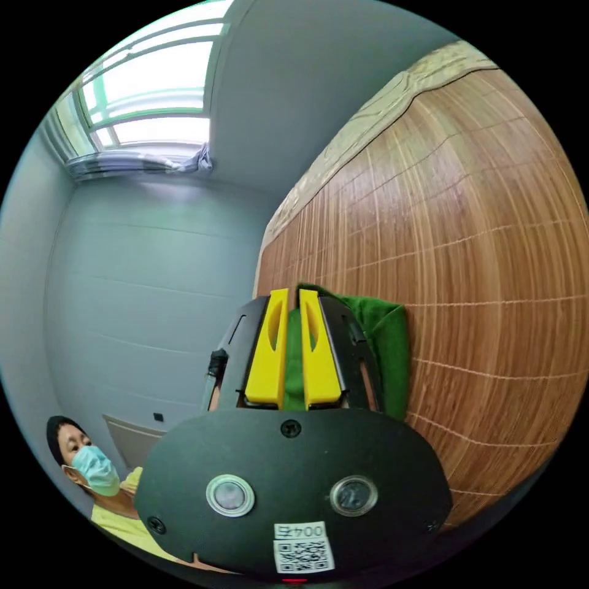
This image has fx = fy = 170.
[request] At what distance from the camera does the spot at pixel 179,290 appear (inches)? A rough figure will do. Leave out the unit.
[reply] 48
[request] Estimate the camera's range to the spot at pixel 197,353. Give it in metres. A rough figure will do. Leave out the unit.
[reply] 1.27
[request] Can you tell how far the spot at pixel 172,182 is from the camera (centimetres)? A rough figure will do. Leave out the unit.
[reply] 124
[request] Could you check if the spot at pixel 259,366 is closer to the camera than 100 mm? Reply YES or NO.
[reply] YES
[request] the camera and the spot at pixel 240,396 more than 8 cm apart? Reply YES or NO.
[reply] NO
